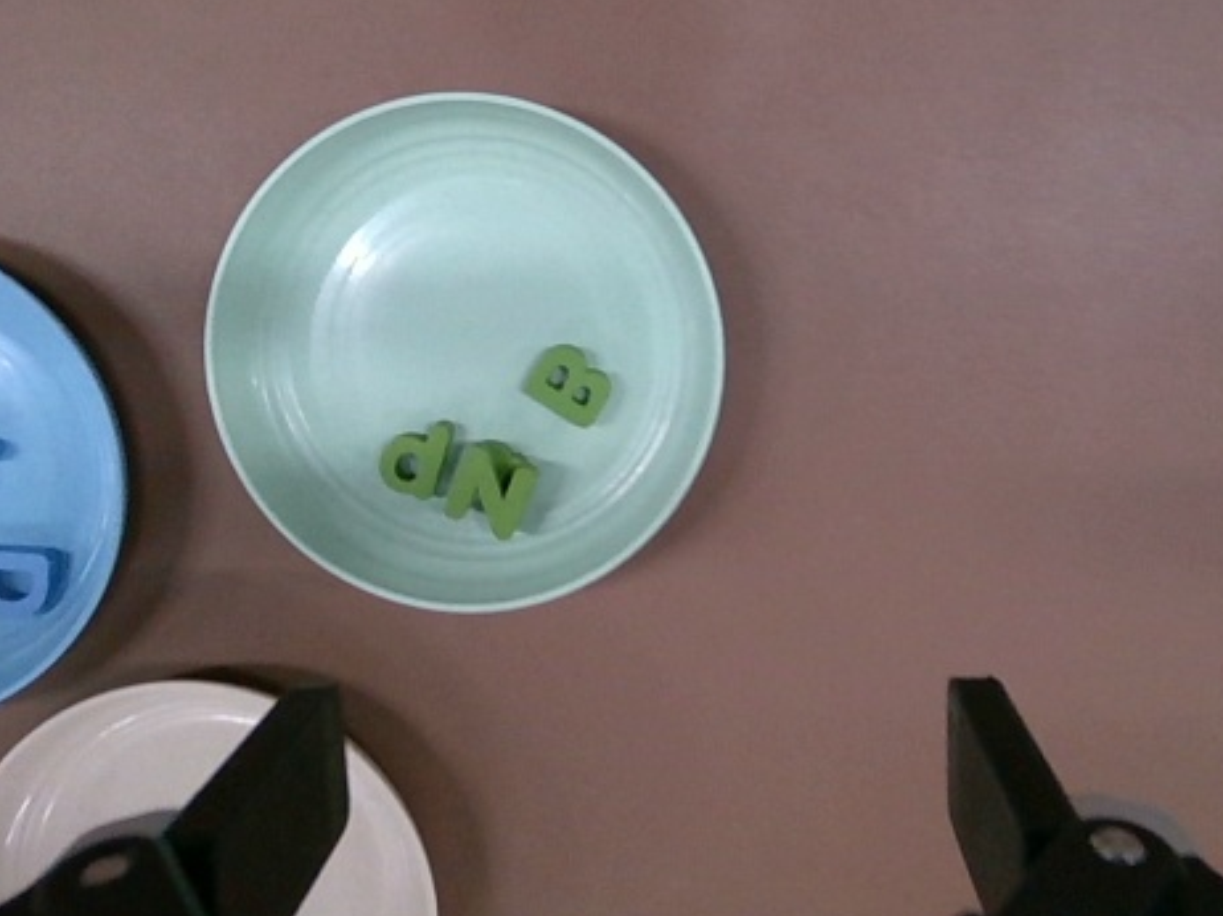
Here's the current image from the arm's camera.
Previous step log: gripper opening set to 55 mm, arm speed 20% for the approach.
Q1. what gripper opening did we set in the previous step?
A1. 55 mm

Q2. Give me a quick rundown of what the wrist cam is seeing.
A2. Three round dishes sit on a brownish tabletop: a pale green one in full view, plus a blue one and a pale pinkish one cut off by the frame. The green dish holds a few green letter pieces, and the blue one has blue pieces in it. Dark gripper fingers show at the bottom left and bottom right.

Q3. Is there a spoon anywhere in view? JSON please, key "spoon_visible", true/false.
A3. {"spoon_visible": false}

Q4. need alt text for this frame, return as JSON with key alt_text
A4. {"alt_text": "Wrist camera view of colored letter pieces in round dishes on a brownish table, with dark gripper fingers at the bottom corners"}

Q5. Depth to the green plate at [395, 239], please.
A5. approximately 40.7 centimeters

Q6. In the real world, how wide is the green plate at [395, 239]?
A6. approximately 19.7 centimeters

